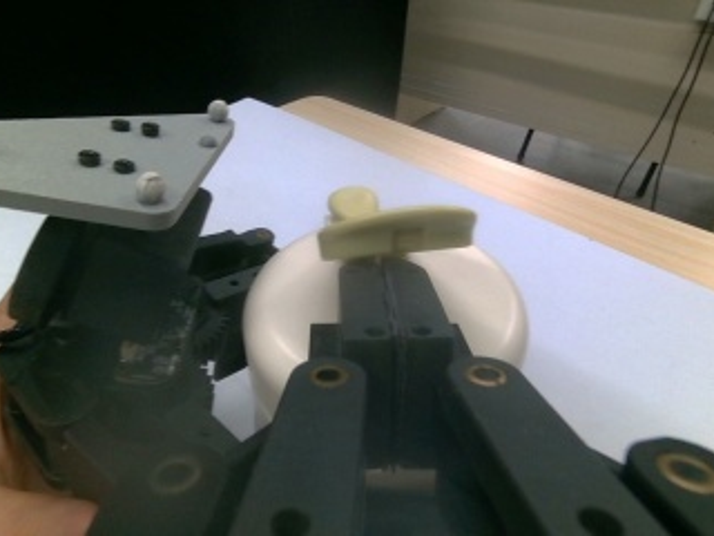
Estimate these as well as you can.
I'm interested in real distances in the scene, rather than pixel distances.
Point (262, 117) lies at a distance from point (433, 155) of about one hundred eighty-four millimetres.
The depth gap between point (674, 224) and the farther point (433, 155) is ninety-two millimetres.
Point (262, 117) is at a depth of five hundred eight millimetres.
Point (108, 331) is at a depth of one hundred thirteen millimetres.
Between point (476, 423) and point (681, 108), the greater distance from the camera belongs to point (681, 108).
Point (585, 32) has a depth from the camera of one thousand two hundred thirty-three millimetres.
